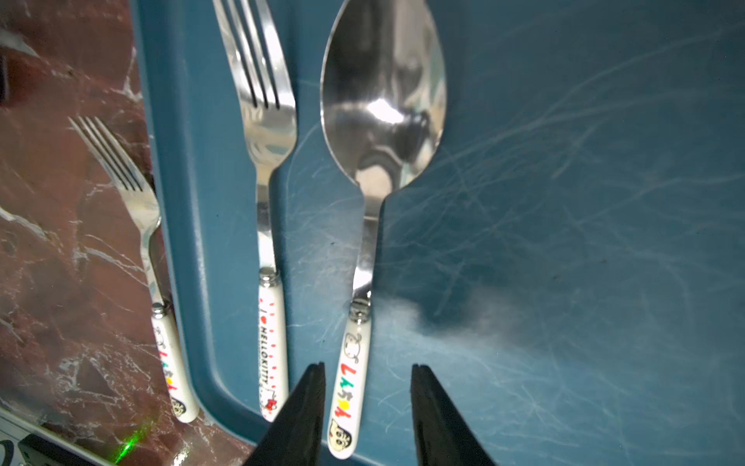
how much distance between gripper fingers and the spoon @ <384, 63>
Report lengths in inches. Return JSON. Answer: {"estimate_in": 3.8}
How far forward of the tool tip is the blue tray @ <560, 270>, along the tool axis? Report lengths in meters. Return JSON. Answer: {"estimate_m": 0.011}
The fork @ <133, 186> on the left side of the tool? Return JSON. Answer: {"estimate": true}
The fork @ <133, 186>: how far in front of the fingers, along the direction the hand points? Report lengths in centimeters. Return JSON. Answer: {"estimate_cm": 6.3}
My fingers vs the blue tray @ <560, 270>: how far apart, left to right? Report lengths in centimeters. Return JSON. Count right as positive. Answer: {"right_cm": 6.4}
